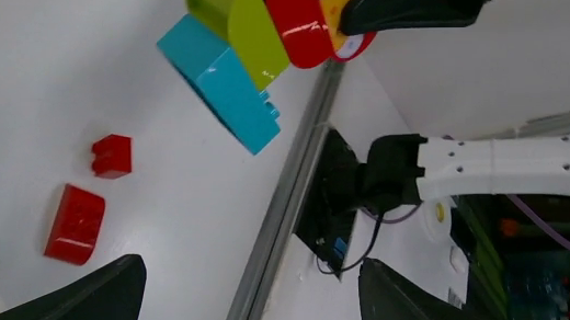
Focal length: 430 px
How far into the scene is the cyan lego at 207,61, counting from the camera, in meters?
0.166 meters
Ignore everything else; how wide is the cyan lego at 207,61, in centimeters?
2.1 centimeters
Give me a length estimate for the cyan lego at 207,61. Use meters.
0.065 meters
